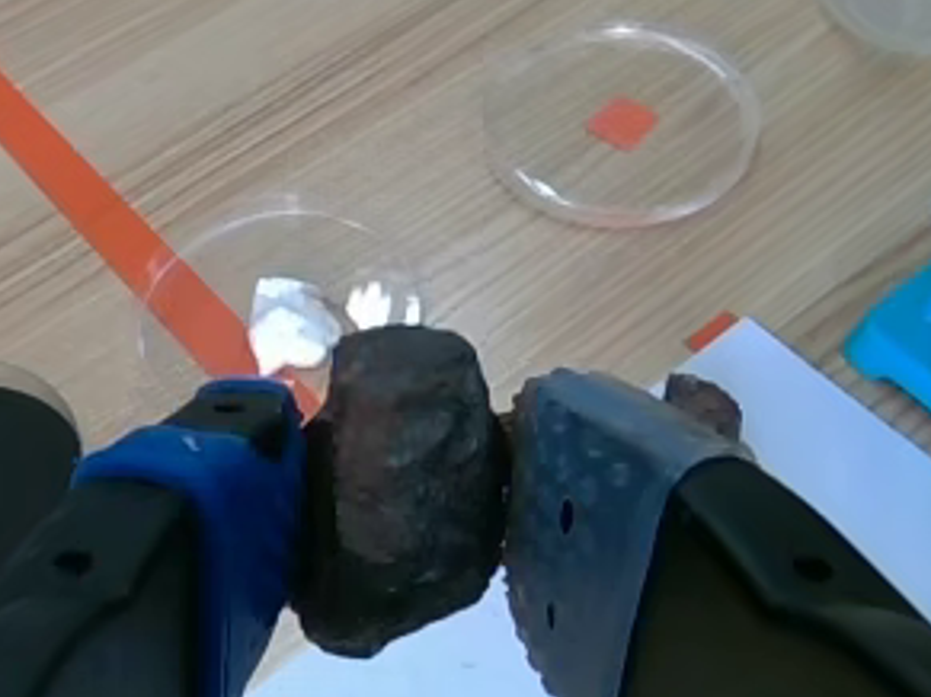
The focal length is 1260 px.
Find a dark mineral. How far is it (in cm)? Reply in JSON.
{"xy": [404, 509], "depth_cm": 12.6}
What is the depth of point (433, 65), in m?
0.457
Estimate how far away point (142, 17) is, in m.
0.492
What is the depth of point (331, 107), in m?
0.451
